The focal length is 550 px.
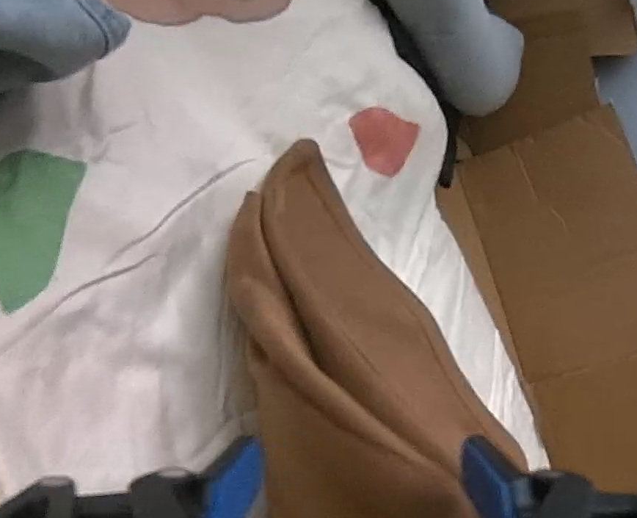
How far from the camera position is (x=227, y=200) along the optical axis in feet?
1.037

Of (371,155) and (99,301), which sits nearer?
(99,301)

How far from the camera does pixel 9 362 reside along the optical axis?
19.7 centimetres

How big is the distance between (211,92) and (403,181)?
0.184m

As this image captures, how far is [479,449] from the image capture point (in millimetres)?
119

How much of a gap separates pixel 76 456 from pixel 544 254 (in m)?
0.568

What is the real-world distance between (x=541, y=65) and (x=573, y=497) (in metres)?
0.601

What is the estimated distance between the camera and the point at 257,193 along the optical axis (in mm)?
317

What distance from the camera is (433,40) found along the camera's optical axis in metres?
0.426

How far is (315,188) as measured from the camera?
0.365 meters

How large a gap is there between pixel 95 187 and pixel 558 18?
533mm

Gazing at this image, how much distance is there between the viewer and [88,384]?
0.750 ft

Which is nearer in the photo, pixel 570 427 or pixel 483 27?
pixel 483 27

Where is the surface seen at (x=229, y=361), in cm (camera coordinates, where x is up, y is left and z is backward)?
(-5.6, 4.9, -29.1)

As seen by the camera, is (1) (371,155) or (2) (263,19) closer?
(2) (263,19)

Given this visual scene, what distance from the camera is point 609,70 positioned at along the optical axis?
0.553 meters

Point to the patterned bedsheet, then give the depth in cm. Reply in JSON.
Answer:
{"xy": [161, 110], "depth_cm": 29.3}

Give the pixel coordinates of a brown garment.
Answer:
(351,331)

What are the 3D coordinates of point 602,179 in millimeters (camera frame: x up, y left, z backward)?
(99, -327, -563)
